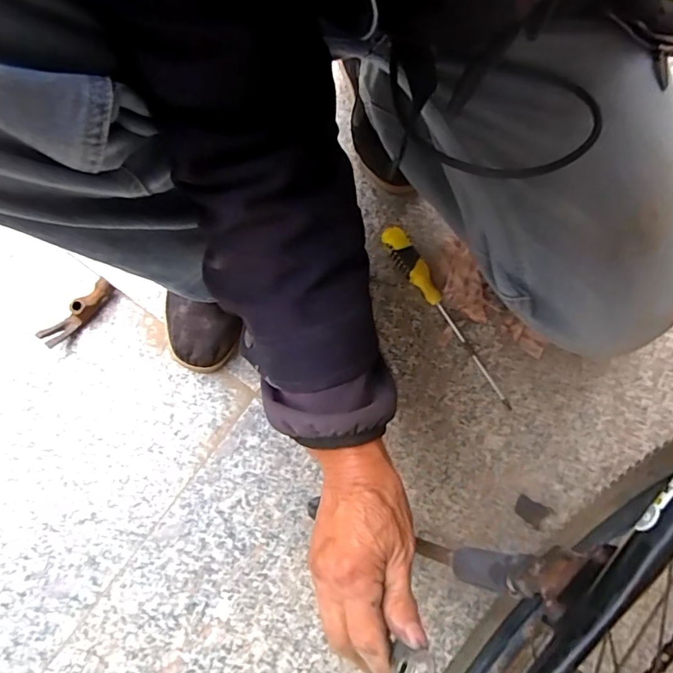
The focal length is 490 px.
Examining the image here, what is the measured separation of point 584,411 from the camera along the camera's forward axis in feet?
1.926

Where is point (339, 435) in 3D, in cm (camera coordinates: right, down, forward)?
(0.1, 6.5, 32.2)

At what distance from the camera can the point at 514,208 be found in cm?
41.3

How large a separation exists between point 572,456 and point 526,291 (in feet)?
0.781

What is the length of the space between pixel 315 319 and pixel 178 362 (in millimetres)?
305

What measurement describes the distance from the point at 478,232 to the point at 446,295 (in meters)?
0.126

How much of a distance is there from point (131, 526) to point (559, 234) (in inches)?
19.84

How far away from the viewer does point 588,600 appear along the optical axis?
0.865 feet

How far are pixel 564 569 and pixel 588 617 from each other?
0.185ft

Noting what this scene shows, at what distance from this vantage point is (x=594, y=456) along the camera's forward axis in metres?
0.572

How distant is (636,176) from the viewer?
388mm

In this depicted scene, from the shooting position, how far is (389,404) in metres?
0.339

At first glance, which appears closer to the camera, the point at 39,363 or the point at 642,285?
the point at 642,285

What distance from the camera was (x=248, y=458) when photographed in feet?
1.776

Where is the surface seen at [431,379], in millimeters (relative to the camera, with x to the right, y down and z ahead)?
(110, 50, 585)

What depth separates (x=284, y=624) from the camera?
50.1cm

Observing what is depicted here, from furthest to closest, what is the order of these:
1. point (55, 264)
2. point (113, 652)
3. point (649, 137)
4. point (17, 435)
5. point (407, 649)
point (55, 264) > point (17, 435) > point (113, 652) > point (649, 137) > point (407, 649)

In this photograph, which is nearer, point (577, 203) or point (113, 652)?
point (577, 203)

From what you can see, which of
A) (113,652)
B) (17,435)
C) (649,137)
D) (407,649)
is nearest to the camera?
(407,649)

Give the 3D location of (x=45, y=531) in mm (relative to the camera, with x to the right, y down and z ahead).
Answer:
(-315, 211, 504)

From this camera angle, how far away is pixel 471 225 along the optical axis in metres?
0.483

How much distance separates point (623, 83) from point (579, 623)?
1.197ft

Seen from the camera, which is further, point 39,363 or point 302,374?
point 39,363
